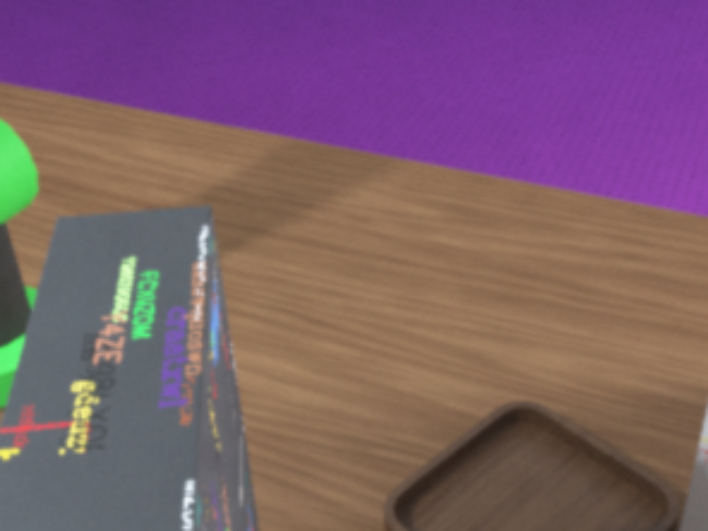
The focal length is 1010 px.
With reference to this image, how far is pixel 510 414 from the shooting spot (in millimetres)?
636

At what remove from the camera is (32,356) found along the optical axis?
0.304 meters

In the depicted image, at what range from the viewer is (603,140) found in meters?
2.533

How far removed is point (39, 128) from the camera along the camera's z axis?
0.990 m

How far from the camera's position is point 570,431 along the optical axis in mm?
617

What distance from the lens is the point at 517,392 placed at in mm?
668

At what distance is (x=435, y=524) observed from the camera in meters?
0.580

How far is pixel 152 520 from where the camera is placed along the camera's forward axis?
253mm

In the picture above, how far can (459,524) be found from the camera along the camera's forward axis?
1.899ft
